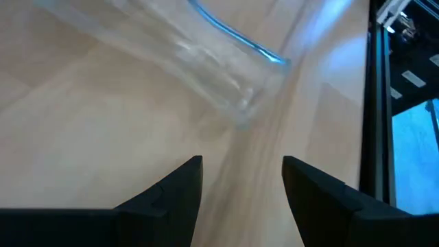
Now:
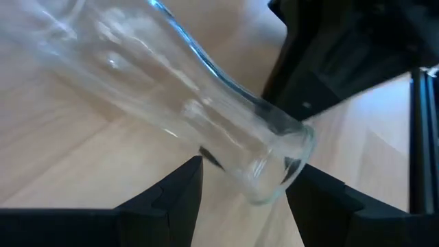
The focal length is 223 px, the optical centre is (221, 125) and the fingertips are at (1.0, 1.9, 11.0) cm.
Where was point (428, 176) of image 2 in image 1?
[379, 128]
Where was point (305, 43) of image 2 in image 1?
out of view
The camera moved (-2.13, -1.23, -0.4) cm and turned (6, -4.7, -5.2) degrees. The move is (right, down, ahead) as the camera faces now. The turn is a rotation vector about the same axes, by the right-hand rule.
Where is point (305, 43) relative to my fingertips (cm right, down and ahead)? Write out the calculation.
Same point in image 1: out of view, so can't triangulate
Estimated depth ~ 11.1 cm
Right of the camera = (x - centre x) * depth / focal length = (305 - 221) * 11.1 / 223 = 4.2 cm
Down from the camera = (y - centre y) * depth / focal length = (43 - 125) * 11.1 / 223 = -4.1 cm
Offset = (right, down, depth) - fingertips = (4.2, -4.1, 11.1) - (1.0, 1.9, 11.0) = (3.2, -6.0, 0.1) cm
Between the fingers? no
